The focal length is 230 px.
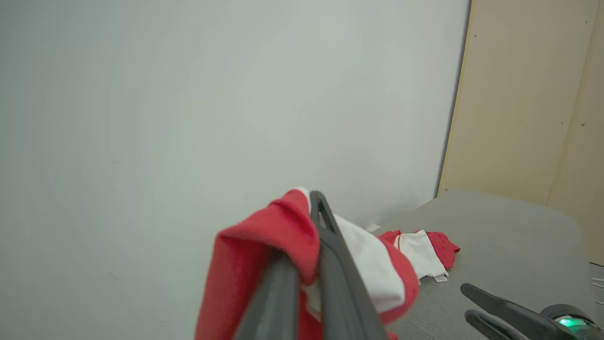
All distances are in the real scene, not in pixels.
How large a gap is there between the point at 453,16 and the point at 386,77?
2.396ft

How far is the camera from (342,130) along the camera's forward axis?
0.845m

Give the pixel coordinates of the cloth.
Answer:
(275,224)

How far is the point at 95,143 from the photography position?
41.0 centimetres

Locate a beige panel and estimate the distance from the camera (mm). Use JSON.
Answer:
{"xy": [528, 103], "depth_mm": 1018}

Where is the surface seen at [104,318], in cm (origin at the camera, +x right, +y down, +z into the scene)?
(-42.8, 29.6, 46.9)

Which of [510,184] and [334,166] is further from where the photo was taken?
[510,184]

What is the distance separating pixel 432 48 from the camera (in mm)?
1146

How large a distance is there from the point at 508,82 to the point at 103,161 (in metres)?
1.617

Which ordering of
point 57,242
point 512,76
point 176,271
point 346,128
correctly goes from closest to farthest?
point 57,242, point 176,271, point 346,128, point 512,76

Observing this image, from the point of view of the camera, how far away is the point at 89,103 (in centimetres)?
39.4

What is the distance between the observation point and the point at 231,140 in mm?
584

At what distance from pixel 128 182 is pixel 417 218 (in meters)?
0.867

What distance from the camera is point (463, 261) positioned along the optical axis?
583 mm

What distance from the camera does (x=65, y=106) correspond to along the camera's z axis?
0.372 m

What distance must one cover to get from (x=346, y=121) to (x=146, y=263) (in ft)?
2.422

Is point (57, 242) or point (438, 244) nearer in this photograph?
point (57, 242)

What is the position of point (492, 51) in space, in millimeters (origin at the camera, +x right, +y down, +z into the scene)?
(972, -668, 1124)

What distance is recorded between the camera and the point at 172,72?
1.543ft
